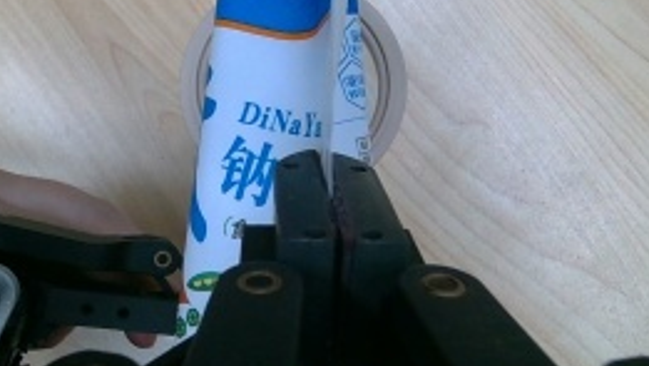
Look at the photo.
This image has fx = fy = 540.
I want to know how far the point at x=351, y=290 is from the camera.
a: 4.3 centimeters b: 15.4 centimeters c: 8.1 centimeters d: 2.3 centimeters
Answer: c: 8.1 centimeters
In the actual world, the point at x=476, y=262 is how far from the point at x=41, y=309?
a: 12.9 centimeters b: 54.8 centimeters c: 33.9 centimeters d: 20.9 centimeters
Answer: d: 20.9 centimeters
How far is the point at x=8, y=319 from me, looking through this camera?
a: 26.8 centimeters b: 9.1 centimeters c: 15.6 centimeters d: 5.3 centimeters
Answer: b: 9.1 centimeters
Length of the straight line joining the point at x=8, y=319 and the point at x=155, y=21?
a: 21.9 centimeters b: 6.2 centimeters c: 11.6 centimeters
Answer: a: 21.9 centimeters
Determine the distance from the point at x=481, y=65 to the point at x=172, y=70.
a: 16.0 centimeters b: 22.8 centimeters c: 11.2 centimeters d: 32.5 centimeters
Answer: a: 16.0 centimeters
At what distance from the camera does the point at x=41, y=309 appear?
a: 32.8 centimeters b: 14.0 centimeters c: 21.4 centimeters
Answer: b: 14.0 centimeters
